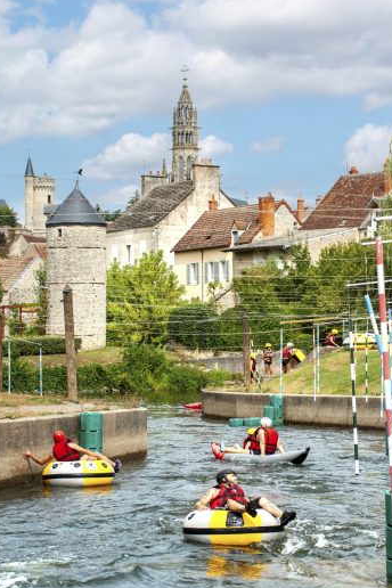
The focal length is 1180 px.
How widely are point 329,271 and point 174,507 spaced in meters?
46.3

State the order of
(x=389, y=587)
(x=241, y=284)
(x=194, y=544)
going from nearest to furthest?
1. (x=389, y=587)
2. (x=194, y=544)
3. (x=241, y=284)

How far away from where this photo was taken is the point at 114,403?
38.4 meters

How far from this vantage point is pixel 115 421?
34.1 metres

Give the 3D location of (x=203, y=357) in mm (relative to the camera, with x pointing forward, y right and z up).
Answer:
(74783, 471, -4024)

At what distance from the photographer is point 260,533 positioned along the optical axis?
72.4 ft

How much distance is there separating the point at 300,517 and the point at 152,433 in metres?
18.7

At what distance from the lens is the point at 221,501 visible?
2261 cm

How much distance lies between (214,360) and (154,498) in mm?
43346

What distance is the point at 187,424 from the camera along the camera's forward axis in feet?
155

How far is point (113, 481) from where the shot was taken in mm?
30325

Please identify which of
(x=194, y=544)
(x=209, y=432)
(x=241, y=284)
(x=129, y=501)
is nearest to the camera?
(x=194, y=544)

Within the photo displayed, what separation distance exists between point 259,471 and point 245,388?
69.4 feet

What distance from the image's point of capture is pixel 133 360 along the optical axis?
67.2 metres

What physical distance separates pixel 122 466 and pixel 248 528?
11.7 metres

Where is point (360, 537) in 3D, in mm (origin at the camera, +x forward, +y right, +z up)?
(22836, 3203, -4732)

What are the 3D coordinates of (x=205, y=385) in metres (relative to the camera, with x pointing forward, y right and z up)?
(67.15, 0.55, -5.24)

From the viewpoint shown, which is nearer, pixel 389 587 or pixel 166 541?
pixel 389 587

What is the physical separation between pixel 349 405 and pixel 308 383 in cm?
792

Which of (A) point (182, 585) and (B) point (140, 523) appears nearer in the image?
(A) point (182, 585)

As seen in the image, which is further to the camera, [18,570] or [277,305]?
[277,305]

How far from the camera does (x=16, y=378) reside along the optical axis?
6163 cm

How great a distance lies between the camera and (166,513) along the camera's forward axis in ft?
84.4
